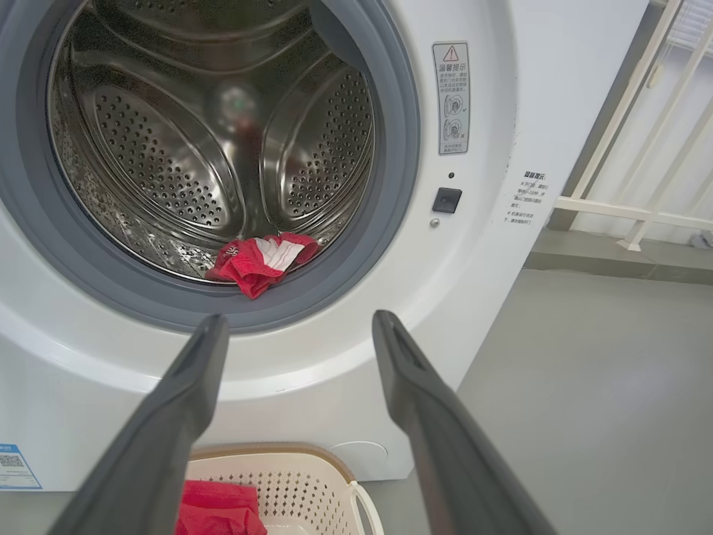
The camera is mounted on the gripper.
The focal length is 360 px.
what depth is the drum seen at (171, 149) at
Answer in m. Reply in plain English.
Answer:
The distance between the lens and the drum seen at (171, 149) is 0.616 metres.
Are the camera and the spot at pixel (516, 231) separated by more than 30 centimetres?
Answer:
Yes.
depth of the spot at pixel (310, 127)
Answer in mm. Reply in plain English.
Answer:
The spot at pixel (310, 127) is at a depth of 608 millimetres.
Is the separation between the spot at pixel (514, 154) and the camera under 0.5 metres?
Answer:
Yes.
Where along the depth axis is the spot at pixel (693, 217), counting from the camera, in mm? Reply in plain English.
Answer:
The z-distance from the camera to the spot at pixel (693, 217) is 1736 millimetres.
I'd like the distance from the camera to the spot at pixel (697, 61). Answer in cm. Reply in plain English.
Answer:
Along the camera's viewing axis, the spot at pixel (697, 61) is 136.5 centimetres out.
